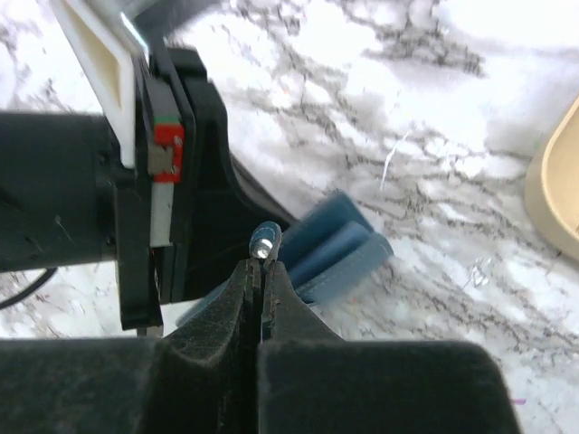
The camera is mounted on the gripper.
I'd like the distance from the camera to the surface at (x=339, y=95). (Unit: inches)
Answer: 10.0 in
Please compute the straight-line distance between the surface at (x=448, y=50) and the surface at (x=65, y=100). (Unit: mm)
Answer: 299 mm
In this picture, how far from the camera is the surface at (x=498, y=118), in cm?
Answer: 22.5 cm
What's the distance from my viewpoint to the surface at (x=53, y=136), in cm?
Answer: 12.3 cm
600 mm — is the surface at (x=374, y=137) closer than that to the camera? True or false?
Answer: true
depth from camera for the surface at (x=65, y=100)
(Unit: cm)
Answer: 32.6 cm
